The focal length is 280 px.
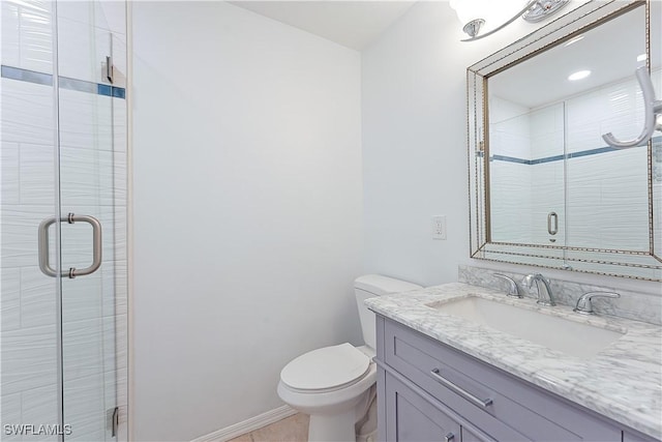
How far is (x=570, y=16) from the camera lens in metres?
0.93

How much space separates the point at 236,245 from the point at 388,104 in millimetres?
1249

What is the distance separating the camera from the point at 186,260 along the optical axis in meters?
1.44

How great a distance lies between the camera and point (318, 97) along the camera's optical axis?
183cm

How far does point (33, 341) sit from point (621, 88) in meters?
2.10

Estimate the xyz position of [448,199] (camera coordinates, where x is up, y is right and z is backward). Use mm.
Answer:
(106, 573, -1372)

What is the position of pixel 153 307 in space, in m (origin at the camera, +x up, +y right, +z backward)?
(-0.42, -0.85, -1.35)

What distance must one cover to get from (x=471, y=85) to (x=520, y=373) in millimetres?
1168

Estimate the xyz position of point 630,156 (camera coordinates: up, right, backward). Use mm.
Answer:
(187, 874, -820)

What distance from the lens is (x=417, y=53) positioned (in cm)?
153

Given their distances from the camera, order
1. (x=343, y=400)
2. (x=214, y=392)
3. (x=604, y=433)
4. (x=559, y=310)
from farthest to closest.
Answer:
(x=214, y=392), (x=343, y=400), (x=559, y=310), (x=604, y=433)

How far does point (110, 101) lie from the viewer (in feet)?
4.16

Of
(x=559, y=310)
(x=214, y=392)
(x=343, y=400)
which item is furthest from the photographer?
(x=214, y=392)

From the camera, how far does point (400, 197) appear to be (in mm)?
1654

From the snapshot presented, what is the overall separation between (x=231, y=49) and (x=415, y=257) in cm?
154

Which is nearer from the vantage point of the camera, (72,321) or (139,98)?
(72,321)

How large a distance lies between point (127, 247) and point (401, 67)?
1726mm

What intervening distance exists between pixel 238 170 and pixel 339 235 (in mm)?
772

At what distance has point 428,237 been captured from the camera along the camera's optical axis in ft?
4.84

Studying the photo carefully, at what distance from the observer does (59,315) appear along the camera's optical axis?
98cm

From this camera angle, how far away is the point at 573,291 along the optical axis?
0.92 m

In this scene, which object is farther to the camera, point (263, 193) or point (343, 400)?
point (263, 193)

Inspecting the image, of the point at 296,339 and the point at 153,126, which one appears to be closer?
the point at 153,126
